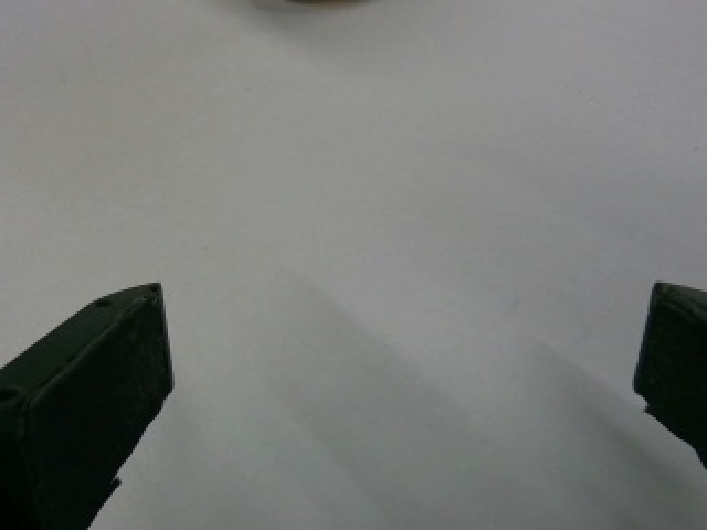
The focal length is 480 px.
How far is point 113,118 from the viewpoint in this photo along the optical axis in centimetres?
19.6

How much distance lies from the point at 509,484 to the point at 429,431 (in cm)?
2.0

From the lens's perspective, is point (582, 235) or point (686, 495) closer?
point (686, 495)

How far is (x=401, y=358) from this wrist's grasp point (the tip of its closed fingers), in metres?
0.020

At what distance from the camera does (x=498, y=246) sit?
138 mm

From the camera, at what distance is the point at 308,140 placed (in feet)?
0.567

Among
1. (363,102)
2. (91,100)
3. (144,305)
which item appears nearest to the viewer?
(144,305)

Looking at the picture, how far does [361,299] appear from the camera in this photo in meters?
0.135

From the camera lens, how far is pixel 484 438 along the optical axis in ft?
0.366

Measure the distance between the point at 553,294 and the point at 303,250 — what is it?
7.3cm

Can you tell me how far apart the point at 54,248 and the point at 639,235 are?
0.606 ft

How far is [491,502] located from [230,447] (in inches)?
2.47

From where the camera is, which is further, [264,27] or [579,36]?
[264,27]

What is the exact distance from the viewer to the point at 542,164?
152mm

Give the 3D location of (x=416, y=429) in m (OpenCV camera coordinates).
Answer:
(0.015, 0.039, 0.115)

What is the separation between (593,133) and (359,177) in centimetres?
7.8

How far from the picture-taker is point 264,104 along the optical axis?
0.613 ft

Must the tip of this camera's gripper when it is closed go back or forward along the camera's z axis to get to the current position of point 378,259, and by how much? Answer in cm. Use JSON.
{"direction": "forward", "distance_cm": 3.0}

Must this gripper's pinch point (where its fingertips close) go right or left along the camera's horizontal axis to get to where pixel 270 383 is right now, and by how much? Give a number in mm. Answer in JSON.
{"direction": "left", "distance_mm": 31}

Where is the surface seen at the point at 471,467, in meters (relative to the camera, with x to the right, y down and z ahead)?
(0.027, 0.046, 0.109)

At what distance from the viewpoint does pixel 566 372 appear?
11.7cm

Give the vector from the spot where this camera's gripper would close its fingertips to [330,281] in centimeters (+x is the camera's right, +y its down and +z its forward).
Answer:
(-1.6, -0.4, 2.8)

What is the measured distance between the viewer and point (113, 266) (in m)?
0.155

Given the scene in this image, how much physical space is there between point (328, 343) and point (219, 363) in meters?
0.030

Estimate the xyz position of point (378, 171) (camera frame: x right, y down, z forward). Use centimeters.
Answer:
(0.9, -3.1, 16.0)

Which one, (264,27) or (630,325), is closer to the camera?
(630,325)

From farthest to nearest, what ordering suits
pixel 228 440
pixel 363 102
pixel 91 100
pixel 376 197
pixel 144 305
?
pixel 91 100, pixel 363 102, pixel 376 197, pixel 228 440, pixel 144 305
